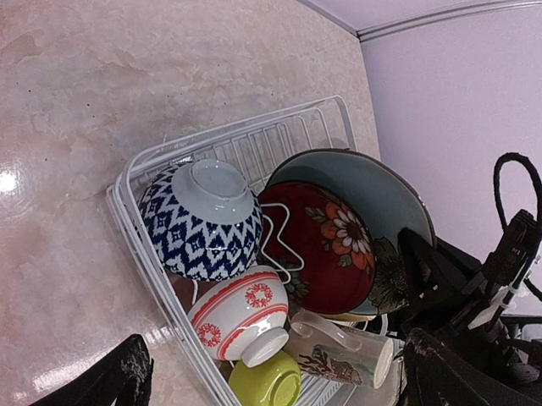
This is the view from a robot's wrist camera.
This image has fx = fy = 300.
- how far away is the spot at x=23, y=315 from the camera in this shot
In mm, please. A rough figure will do.
- 183 millimeters
- how far away is the spot at x=492, y=205 from the camera in this shot
In mm, please. A rough figure will do.
- 643 millimeters
- how far away is the spot at x=384, y=19 from the camera in this shot
In mm, please. A rough figure will do.
- 684 millimeters
